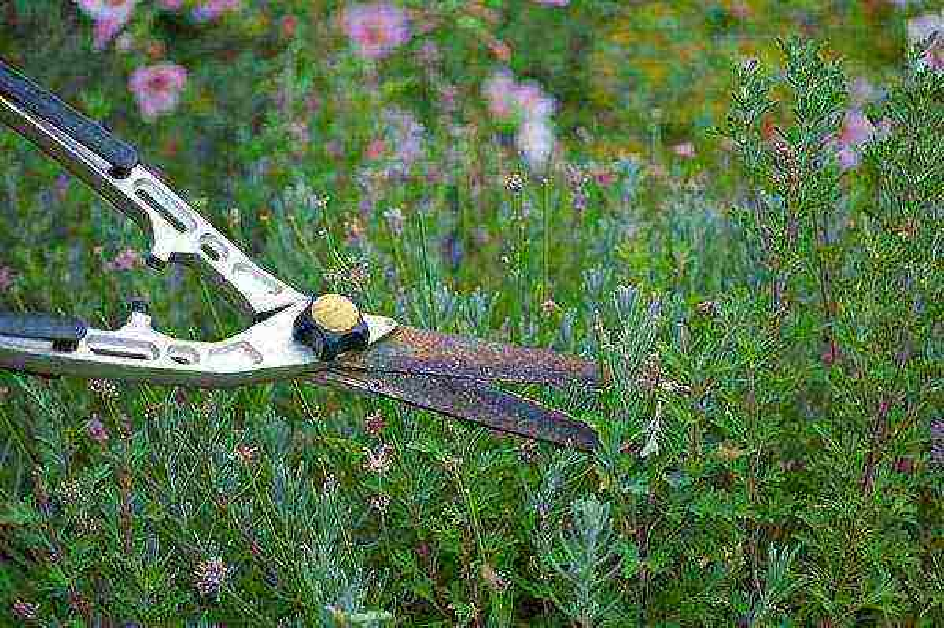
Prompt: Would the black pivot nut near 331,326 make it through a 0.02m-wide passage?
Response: no

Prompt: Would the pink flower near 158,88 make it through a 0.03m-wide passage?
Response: no

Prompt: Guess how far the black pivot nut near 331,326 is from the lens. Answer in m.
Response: Its depth is about 1.26m.

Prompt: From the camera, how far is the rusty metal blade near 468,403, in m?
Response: Depth: 1.26m.

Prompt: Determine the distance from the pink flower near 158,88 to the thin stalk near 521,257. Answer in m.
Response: Roughly 0.63m.

